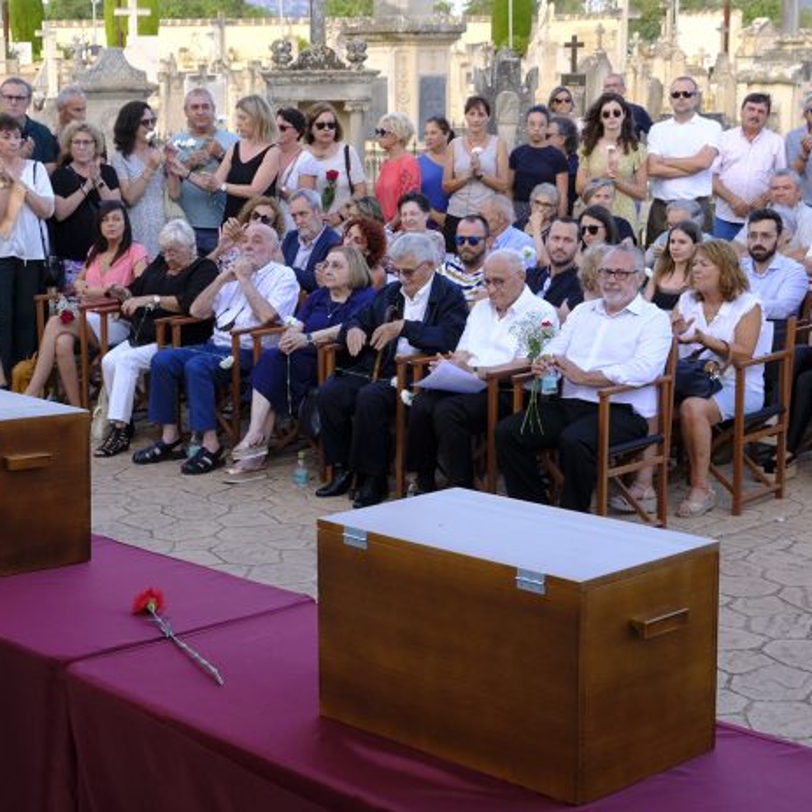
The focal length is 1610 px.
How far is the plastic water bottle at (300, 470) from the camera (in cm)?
801.6
